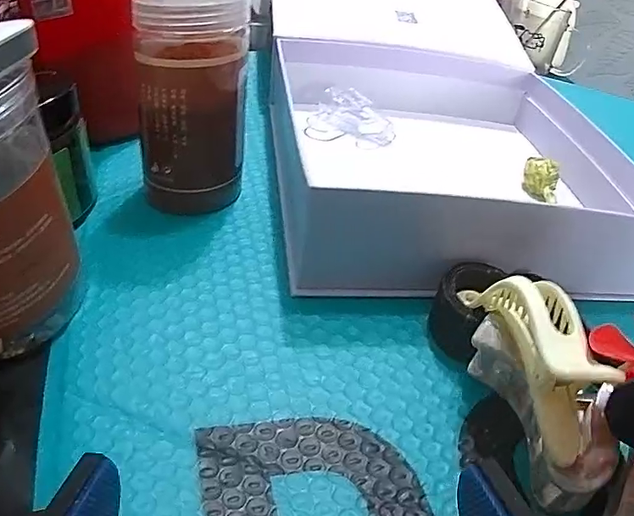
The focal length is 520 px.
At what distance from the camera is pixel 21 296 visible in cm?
18.4

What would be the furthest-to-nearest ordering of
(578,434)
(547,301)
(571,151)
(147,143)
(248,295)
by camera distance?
(571,151) → (147,143) → (248,295) → (547,301) → (578,434)

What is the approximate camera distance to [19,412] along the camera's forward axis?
17.7cm

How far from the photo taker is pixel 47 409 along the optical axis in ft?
0.592

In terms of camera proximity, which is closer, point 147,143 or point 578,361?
point 578,361

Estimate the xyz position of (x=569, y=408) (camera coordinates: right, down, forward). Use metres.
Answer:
(0.082, 0.046, 0.147)

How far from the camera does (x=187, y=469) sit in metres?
0.169

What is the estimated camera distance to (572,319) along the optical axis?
16.4 centimetres

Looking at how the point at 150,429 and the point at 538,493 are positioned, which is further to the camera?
the point at 150,429

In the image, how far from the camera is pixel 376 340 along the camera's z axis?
0.743 feet

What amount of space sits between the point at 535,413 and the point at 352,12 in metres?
0.358

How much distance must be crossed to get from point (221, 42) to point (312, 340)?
0.145 metres

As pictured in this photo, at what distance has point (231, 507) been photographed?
15.9 centimetres

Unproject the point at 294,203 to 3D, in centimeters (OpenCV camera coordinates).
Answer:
(-1.0, -2.6, 24.5)

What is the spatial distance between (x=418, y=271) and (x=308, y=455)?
10.4 cm

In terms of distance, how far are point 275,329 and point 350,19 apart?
289mm

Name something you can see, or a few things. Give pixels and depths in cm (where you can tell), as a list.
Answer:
- black ring (452, 307)
- teal mat (202, 357): 20.9 cm
- red canister (96, 18): 28.2 cm

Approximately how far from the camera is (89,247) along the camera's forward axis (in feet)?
0.838
